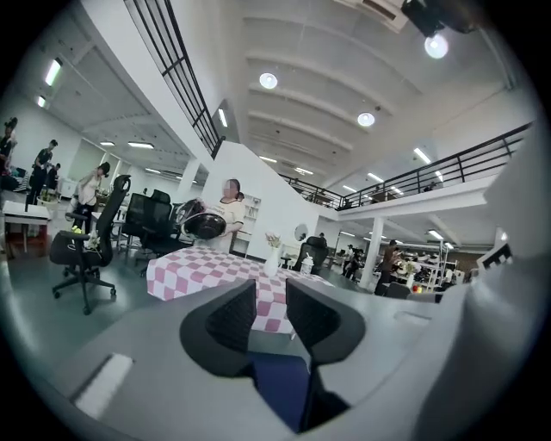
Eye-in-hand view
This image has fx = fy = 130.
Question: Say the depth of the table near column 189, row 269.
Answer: 56.7cm

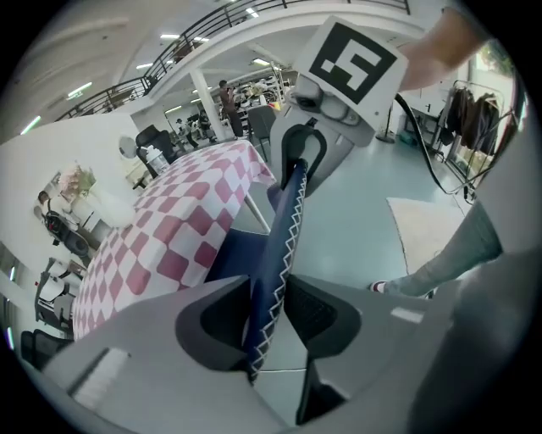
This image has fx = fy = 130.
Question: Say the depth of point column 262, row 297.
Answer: 8.1cm

